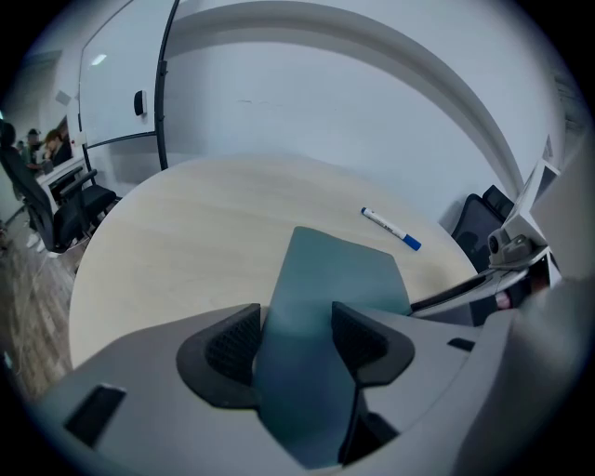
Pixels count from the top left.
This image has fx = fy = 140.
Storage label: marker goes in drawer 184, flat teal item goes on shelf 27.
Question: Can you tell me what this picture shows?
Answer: A gripper holds a flat teal item over a pale round-edged table with a marker on it, in a room with a whiteboard and office chairs.

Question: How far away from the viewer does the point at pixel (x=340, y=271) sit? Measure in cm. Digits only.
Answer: 13.6

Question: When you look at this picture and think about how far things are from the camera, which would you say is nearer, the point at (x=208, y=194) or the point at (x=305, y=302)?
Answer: point at (x=305, y=302)

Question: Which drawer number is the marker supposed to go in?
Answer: The marker goes in drawer 184.

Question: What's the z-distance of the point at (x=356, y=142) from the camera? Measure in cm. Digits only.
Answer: 65.5

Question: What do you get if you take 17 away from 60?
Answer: Taking 17 away from 60 leaves 43.

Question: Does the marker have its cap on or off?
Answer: The marker has its cap on.

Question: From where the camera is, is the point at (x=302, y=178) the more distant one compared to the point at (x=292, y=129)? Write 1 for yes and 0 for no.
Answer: 0

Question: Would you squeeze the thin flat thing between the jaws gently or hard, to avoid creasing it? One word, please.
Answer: Gently

